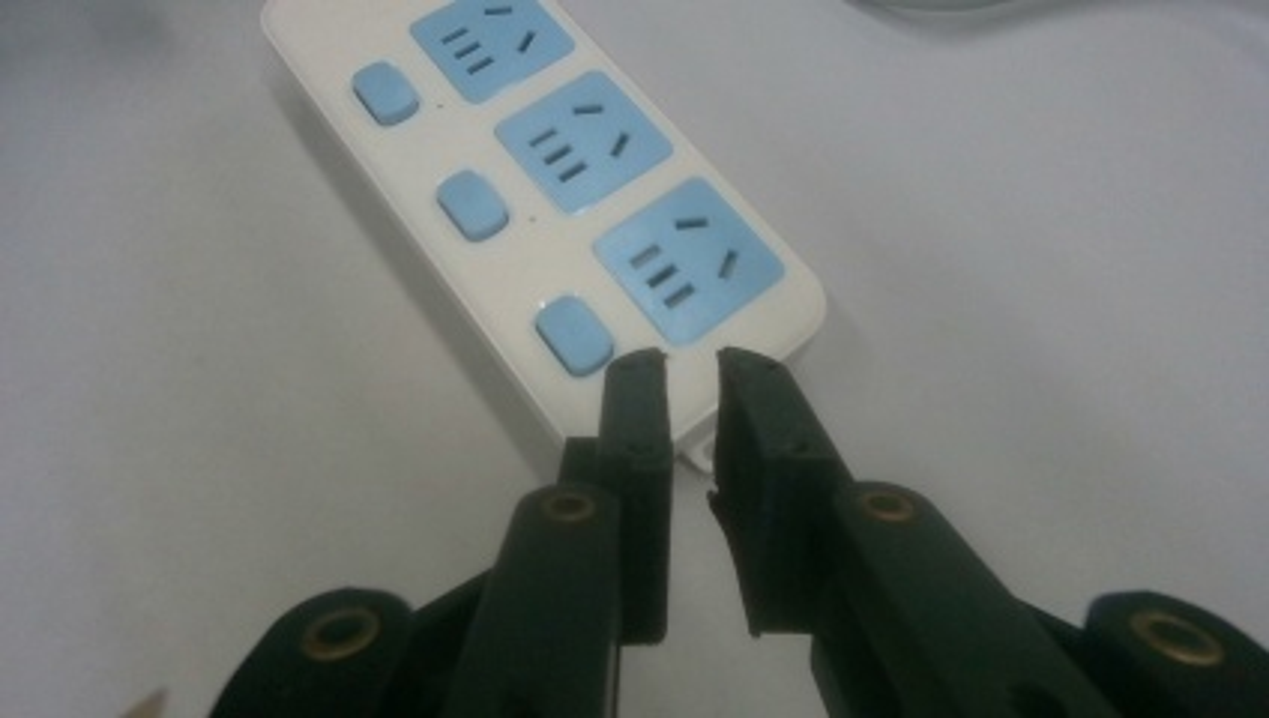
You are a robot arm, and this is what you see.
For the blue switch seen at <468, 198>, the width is 1.3 cm.
